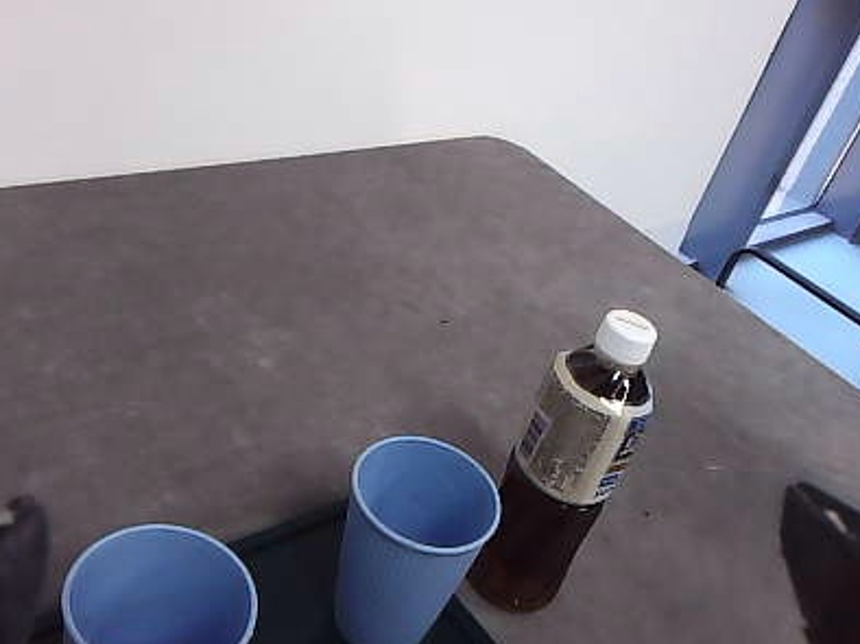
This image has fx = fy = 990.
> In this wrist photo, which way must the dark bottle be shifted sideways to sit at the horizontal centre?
Left
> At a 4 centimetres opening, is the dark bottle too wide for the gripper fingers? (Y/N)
Y
